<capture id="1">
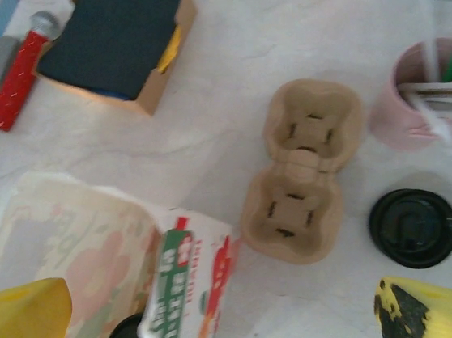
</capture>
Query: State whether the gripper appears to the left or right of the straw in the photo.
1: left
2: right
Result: 1
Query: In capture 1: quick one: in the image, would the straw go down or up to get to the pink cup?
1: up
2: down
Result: 2
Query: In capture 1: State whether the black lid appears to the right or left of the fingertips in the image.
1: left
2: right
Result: 2
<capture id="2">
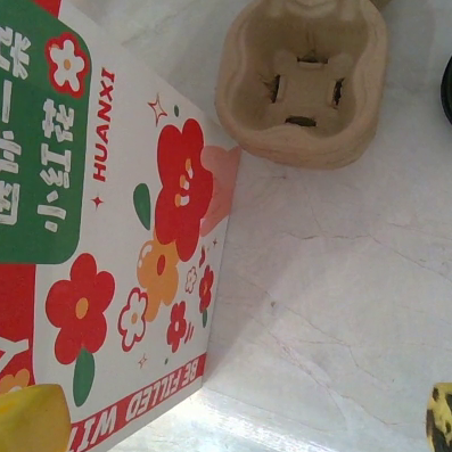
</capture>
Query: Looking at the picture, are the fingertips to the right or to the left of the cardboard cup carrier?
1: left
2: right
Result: 1
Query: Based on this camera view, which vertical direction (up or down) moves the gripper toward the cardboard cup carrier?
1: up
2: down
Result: 1
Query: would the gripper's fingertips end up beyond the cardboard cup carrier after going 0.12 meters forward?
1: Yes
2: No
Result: 2
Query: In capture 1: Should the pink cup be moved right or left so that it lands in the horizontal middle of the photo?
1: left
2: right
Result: 1
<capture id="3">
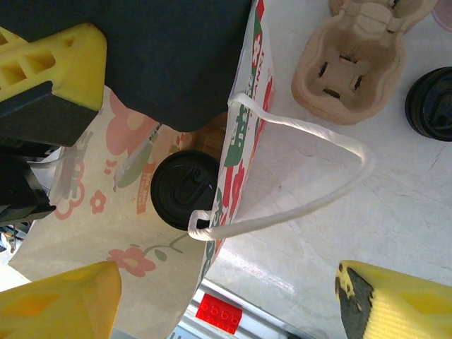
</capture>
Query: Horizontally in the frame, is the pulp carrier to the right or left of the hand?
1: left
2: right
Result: 2
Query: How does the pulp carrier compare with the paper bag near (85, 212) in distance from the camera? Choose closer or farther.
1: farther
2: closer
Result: 1
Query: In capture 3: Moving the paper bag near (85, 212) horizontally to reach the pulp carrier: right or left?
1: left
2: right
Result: 2
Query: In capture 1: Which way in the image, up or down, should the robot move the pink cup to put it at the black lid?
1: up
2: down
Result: 2
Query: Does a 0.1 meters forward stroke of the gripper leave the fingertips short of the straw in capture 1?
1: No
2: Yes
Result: 2
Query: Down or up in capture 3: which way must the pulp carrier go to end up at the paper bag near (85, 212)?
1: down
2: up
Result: 1
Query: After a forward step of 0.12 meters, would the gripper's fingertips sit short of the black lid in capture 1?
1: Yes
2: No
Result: 1
